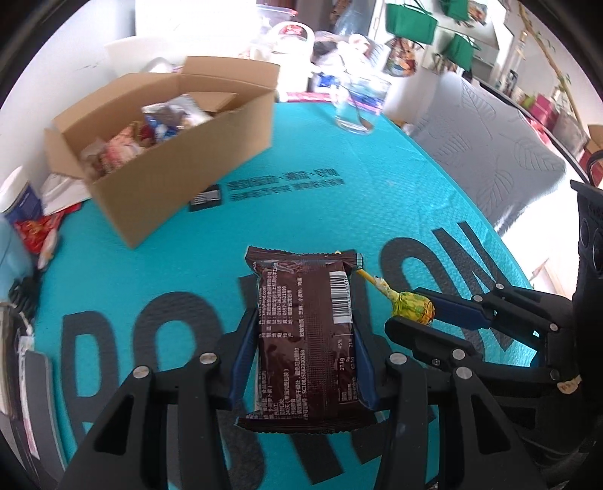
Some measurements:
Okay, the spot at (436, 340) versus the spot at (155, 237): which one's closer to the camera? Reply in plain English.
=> It looks like the spot at (436, 340) is nearer.
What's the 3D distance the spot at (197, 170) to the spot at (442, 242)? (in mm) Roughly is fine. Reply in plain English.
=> That's roughly 284 millimetres.
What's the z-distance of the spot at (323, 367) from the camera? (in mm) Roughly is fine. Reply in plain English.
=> Roughly 91 millimetres.
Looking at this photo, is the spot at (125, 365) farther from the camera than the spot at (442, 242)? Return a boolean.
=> false
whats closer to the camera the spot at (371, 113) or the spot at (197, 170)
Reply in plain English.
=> The spot at (197, 170) is closest.
